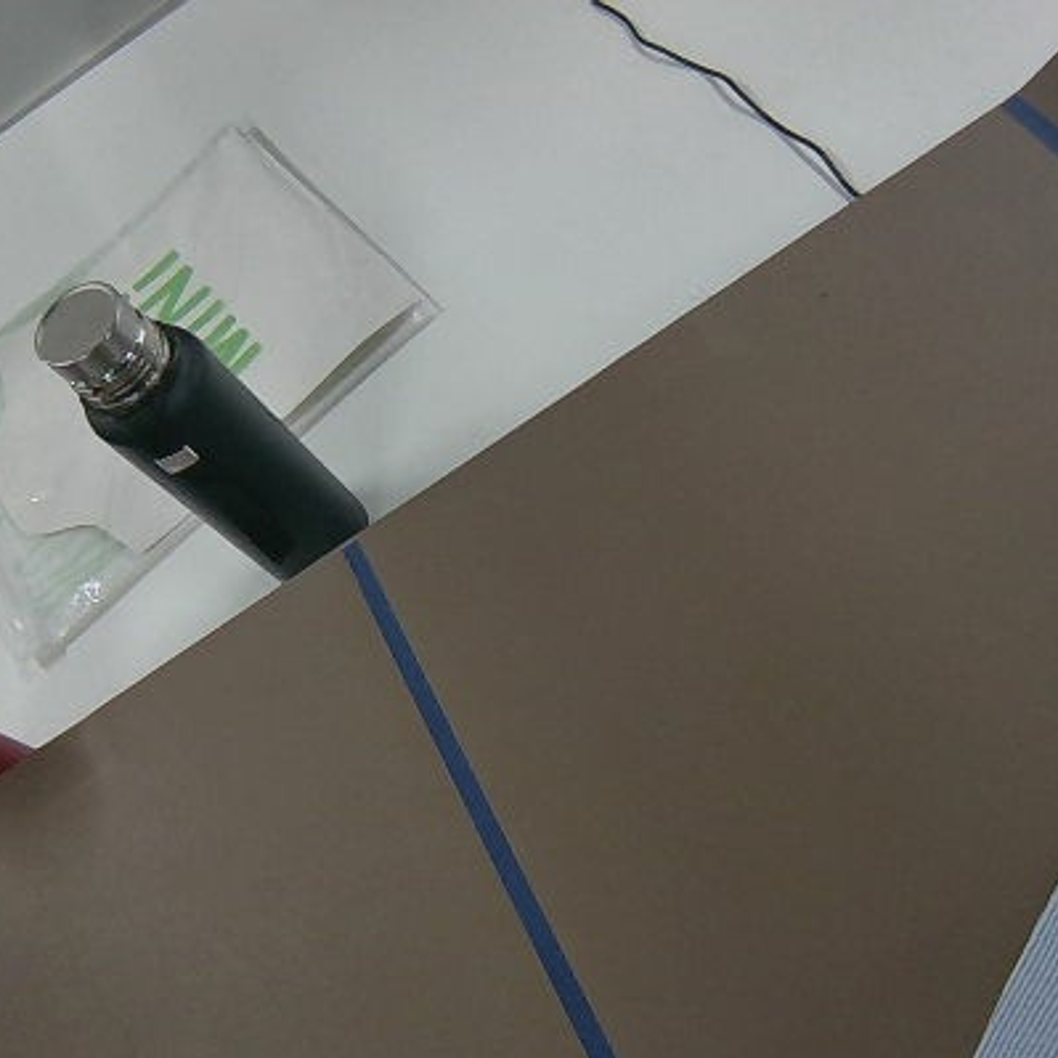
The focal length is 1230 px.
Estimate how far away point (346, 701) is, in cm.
59.8
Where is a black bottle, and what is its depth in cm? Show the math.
Position in the image: (160, 399)
Edge pixels: (149, 474), (241, 383)
Apparent span = √((241 − 149)² + (474 − 383)²) = 129 px
Physical span ≈ 6.7 cm
Distance from the camera = focal length × physical span ÷ apparent span = 1230 × 6.7 ÷ 129 = 63.9 cm
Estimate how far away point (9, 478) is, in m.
0.893
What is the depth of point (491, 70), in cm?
90.5
